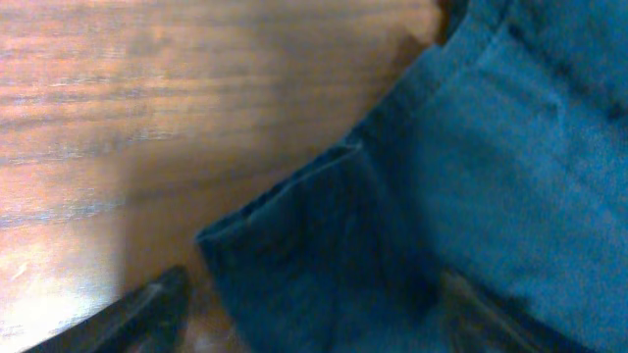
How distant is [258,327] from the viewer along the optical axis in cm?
9.7

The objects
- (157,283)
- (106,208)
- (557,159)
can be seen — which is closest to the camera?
(157,283)

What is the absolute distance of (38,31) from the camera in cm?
9.8

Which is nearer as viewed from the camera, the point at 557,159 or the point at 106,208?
the point at 106,208

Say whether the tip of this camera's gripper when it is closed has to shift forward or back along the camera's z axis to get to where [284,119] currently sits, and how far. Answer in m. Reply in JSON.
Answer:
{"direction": "forward", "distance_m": 0.022}

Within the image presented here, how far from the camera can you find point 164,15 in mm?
109

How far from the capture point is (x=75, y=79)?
100mm

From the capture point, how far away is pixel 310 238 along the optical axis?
102 millimetres

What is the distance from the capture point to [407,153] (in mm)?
113

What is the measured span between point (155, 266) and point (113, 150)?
3.9 cm

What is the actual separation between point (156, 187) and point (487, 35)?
0.13m

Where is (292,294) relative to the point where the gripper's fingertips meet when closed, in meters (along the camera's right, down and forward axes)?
(-0.005, 0.002, 0.004)

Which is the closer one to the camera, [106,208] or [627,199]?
[106,208]

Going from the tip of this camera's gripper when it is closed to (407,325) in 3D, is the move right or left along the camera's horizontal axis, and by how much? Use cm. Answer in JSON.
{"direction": "right", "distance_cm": 3.1}

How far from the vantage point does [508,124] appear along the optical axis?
0.386 feet

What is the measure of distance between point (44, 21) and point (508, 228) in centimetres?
17.0

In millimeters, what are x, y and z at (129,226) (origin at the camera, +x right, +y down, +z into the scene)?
(-58, 16, 100)

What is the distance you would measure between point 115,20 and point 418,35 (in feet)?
0.38

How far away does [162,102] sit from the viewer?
106 mm

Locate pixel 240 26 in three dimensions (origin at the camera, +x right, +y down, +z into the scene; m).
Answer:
(-0.026, -0.054, 0.116)

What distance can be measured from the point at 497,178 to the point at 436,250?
0.118 ft

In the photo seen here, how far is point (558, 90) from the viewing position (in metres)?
0.12

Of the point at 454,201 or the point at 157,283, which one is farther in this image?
the point at 454,201

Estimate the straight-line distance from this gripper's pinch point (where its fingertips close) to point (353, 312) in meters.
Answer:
0.02

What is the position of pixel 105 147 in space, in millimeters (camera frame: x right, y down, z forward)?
(-65, -9, 100)

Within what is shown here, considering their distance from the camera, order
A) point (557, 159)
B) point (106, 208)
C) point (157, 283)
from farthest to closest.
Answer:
point (557, 159) → point (106, 208) → point (157, 283)

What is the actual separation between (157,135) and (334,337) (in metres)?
0.09
